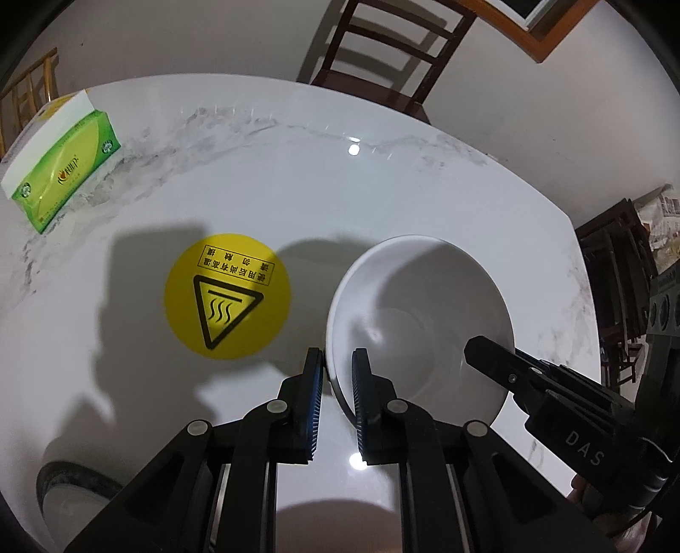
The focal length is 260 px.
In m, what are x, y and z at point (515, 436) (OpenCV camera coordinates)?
(0.203, 0.169, 0.214)

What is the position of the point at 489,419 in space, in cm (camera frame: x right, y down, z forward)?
(8.2, 7.2, 11.3)

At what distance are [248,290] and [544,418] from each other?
7.72 inches

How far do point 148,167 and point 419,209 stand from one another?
0.953ft

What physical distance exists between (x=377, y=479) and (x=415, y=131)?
424 mm

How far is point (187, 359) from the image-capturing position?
157mm

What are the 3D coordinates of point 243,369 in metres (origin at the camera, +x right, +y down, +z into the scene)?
(-0.066, 0.056, 0.167)

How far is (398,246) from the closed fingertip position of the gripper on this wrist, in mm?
65

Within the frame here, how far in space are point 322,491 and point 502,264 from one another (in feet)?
1.034

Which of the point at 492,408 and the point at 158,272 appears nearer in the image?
the point at 492,408

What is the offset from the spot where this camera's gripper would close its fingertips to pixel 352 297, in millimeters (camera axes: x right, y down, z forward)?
(8, -30, 15)

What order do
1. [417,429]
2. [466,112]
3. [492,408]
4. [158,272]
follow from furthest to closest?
[466,112] → [158,272] → [492,408] → [417,429]

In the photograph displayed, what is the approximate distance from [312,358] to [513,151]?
135.2cm

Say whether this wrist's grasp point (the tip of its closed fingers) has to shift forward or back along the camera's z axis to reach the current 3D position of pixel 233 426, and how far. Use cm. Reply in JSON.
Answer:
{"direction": "back", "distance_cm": 6.0}

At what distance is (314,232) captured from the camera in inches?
8.58

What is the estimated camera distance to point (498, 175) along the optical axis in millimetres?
368

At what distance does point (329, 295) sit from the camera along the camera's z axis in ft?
0.669

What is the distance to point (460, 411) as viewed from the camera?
0.433 feet

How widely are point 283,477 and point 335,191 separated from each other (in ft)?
0.814

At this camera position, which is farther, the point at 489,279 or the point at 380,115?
the point at 380,115

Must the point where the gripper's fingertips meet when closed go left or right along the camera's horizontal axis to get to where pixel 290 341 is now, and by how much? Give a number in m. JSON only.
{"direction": "left", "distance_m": 0.035}

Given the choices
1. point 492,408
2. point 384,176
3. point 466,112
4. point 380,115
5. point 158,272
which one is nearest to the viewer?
point 492,408

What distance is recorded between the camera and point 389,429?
2.83 inches

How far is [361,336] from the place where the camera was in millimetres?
169

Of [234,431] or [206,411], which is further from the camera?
[206,411]

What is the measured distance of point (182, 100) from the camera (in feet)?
0.744

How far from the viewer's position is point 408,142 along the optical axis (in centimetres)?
30.8
